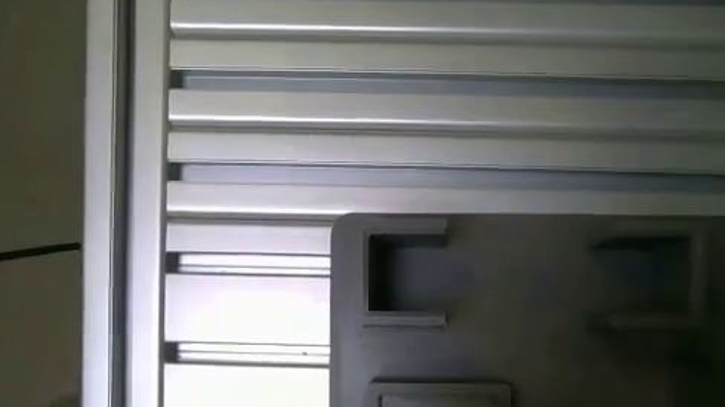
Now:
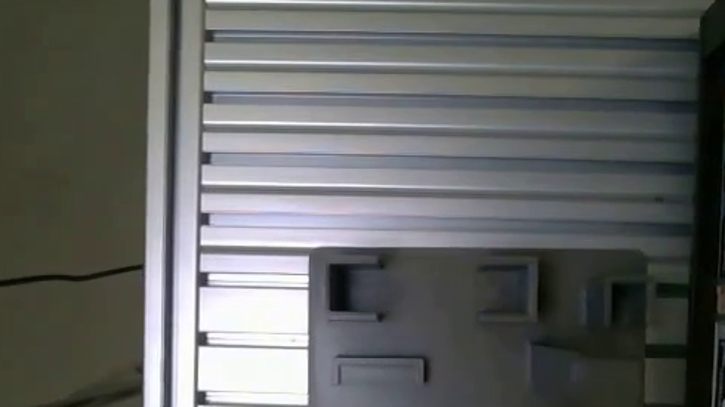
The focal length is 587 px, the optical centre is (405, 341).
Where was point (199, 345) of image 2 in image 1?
[164, 361]
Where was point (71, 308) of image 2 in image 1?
[42, 311]
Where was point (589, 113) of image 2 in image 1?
out of view
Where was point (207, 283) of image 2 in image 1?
[178, 269]
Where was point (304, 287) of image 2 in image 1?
[324, 275]
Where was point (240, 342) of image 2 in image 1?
[227, 357]
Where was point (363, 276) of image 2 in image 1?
[417, 257]
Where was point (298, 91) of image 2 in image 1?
out of view
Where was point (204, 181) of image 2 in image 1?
[173, 116]
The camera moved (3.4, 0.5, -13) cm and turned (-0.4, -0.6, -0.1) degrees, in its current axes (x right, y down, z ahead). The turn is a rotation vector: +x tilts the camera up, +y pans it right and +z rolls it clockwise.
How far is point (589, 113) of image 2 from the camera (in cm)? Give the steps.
Same point in image 1: out of view, so can't triangulate
Depth by eye ~ 37.5 cm
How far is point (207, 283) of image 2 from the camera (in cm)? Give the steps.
Same point in image 1: (178, 269)
Lens distortion: small
Without the rotation = (178, 269) rotated by (0.4, 0.6, 0.1) degrees = (185, 265)
Parallax in x = 185 - 207 = -22 px
Pixels from centre = 185 - 405 = -220 px
Depth = (focal length * move right - pixels from centre * move ahead) / parallax = (587 * 3.4 - (-220) * (-13)) / (-22) = (1995.8 - 2860) / (-22) = -864.2 / (-22) = 39.3 cm
